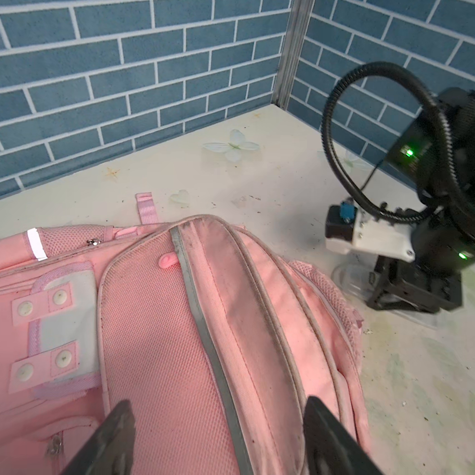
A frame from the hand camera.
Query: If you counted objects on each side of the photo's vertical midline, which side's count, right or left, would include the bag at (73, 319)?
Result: left
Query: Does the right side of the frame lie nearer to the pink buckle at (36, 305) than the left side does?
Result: no
